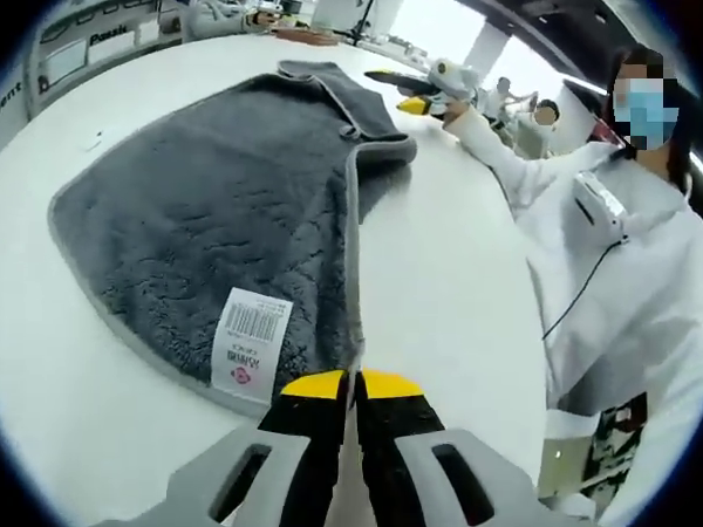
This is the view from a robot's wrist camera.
Range to the point at <495, 307> (centimeters)? Round it. Answer: Its depth is about 20 cm.
Range to the white table at <462, 274> (centimeters)? Round it. Answer: Its depth is about 21 cm.
Range to the towel at <239, 179> (centimeters)? Round it. Answer: Its depth is about 18 cm.
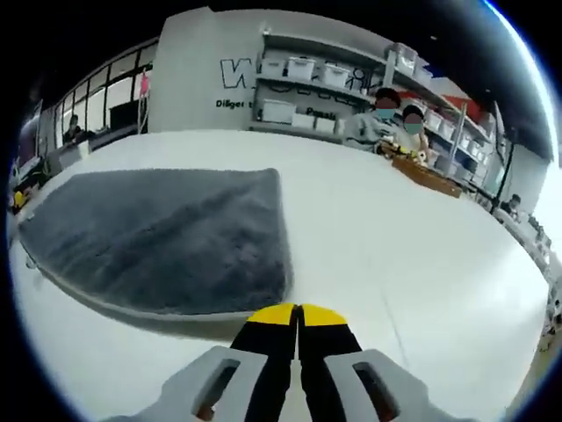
Range to the wooden tray at <430, 176> (centimeters)? Round it. Answer: Its depth is about 59 cm.
Range to the point at <351, 356> (centimeters)? Round it. Answer: Its depth is about 6 cm.
Range to the point at <191, 82> (centimeters)? Round it. Answer: Its depth is about 180 cm.
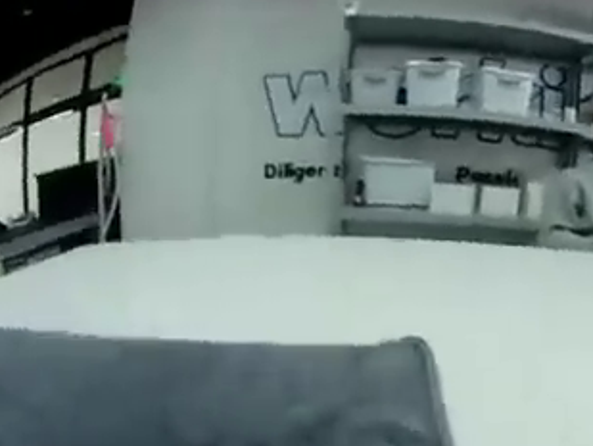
Range to the point at <250, 214> (centimeters)? Round it. Answer: Its depth is about 289 cm.
Range to the point at <208, 31> (centimeters)? Round it. Answer: Its depth is about 275 cm.
Range to the point at <94, 181> (centimeters)? Round it. Answer: Its depth is about 363 cm.
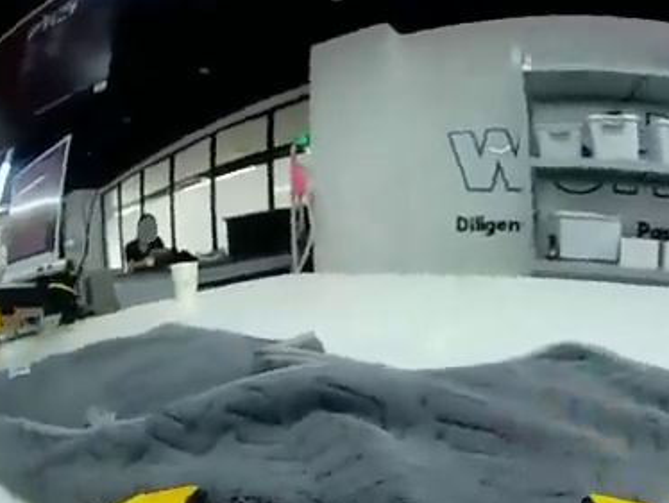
Range to the dark grey towel at <342, 453> (centimeters)? Round it. Answer: Its depth is about 13 cm.
Range to the point at <546, 38> (centimeters)? Round it. Answer: Its depth is about 216 cm.
Range to the point at <186, 183> (centimeters)? Round it. Answer: Its depth is about 513 cm.
